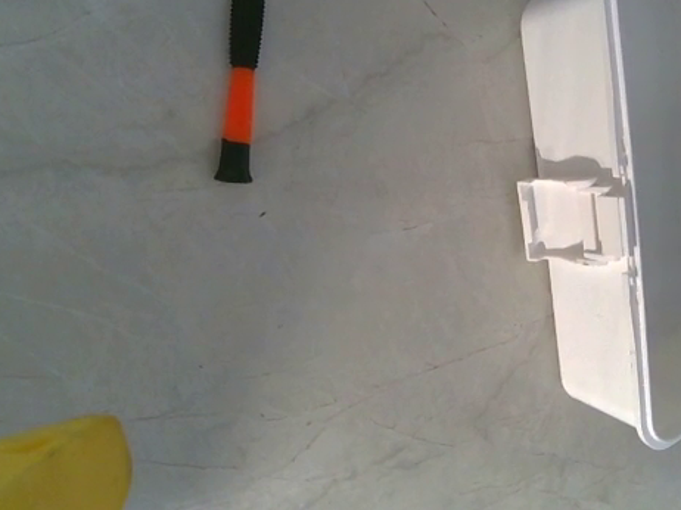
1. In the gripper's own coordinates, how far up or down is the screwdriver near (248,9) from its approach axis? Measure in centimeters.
5 up
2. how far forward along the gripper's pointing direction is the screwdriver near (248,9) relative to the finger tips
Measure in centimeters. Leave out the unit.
19
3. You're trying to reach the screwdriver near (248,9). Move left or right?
left
